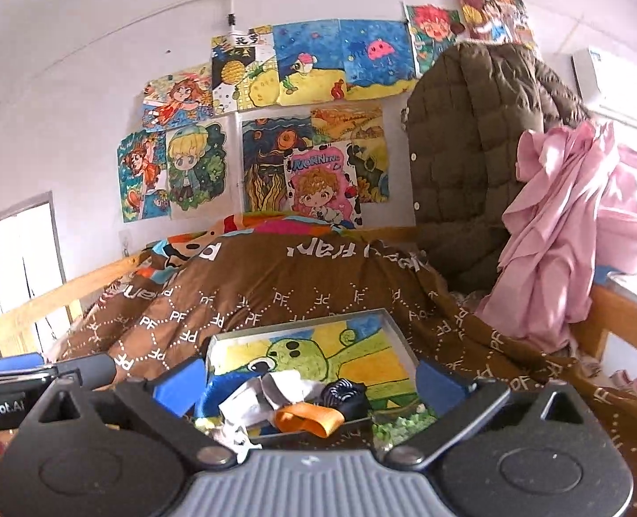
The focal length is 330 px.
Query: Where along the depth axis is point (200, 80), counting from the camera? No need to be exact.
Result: Point (200, 80) lies at roughly 109 cm from the camera.
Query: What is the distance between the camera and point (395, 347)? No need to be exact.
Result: The range from the camera to point (395, 347) is 58 cm.
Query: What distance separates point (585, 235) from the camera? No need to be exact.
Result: The distance between the lens and point (585, 235) is 38 cm.
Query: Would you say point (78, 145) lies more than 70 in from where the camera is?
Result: Nope
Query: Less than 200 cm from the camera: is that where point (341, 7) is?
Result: Yep
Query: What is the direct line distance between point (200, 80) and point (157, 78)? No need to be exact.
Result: Between point (200, 80) and point (157, 78), the distance is 21 cm.
